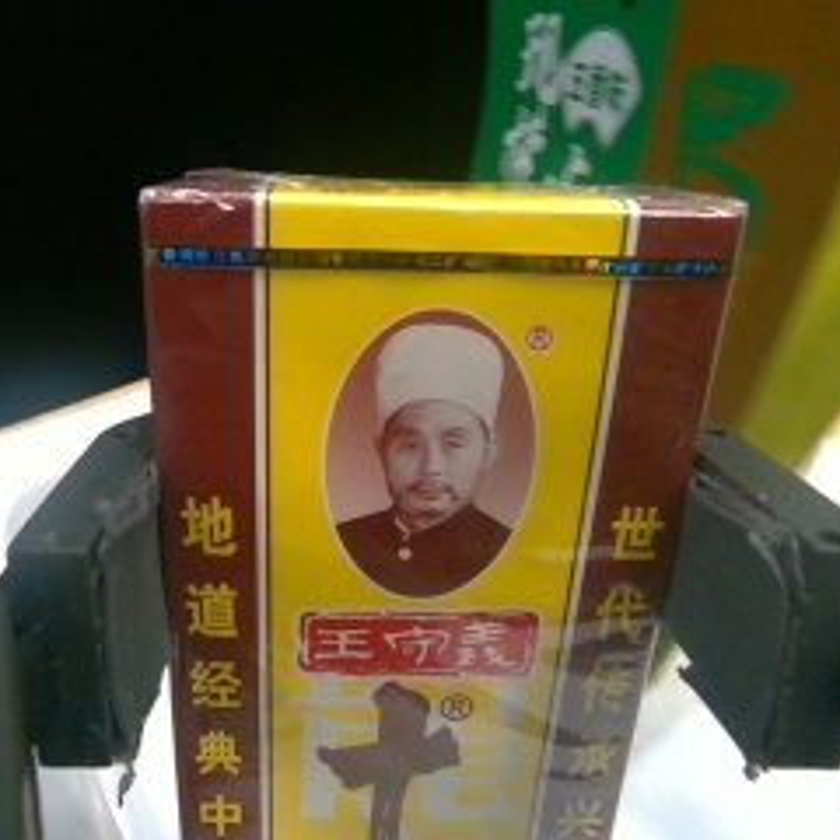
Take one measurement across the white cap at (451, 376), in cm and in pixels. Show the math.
Physical size ≈ 1.3 cm
Edges: (376, 376), (502, 376)
Apparent size = 502 − 376 = 126 px
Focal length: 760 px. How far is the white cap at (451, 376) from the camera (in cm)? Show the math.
Distance from the camera = focal length × physical size ÷ apparent size = 760 × 1.3 ÷ 126 = 7.8 cm
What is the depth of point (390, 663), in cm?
8.8
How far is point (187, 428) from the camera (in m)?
0.078
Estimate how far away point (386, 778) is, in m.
0.094
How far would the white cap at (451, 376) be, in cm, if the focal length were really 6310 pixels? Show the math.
Distance from the camera = focal length × physical size ÷ apparent size = 6310 × 1.3 ÷ 126 = 65.1 cm
